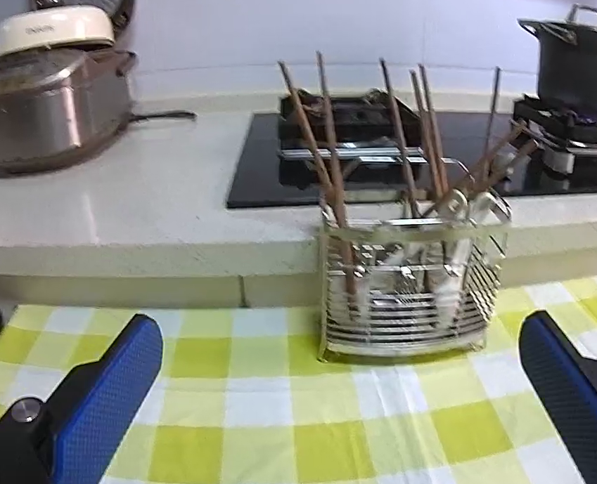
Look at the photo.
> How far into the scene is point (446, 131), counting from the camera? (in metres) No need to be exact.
Approx. 0.73m
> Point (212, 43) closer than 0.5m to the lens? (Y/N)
N
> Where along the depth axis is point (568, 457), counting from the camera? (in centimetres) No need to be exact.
Approx. 27cm
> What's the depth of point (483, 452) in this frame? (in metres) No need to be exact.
Approx. 0.29m
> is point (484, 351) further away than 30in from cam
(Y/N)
N
